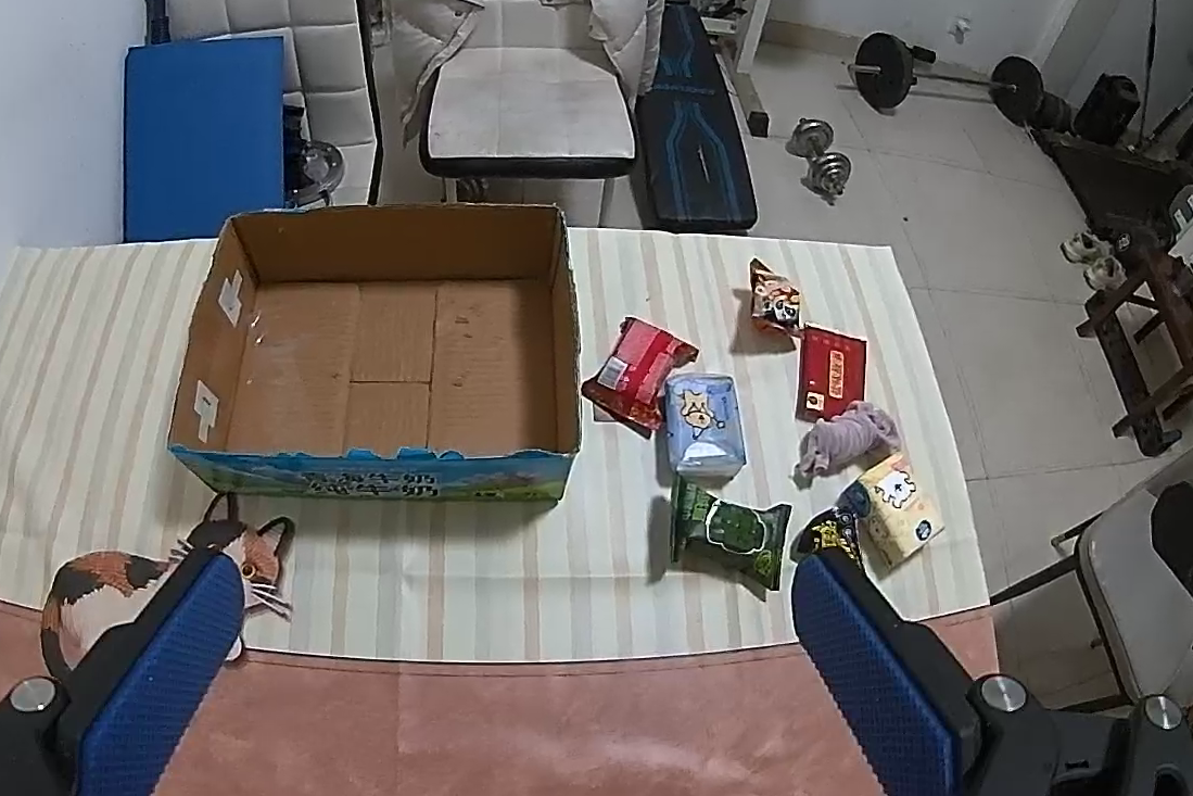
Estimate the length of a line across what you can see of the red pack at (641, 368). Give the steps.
Actual span ≈ 10.2 cm
Edges: (613, 419), (663, 329)
Span in pixels = √((663 - 613)² + (419 - 329)²) = 103 px
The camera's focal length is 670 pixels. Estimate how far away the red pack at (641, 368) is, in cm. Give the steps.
Distance = focal length · actual span / span in pixels = 670 · 10.2 / 103 = 66.3 cm
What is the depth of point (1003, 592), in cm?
109.2
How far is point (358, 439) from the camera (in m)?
0.598
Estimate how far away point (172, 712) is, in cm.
8.2
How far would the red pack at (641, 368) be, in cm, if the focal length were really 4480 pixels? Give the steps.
Distance = focal length · actual span / span in pixels = 4480 · 10.2 / 103 = 443.7 cm
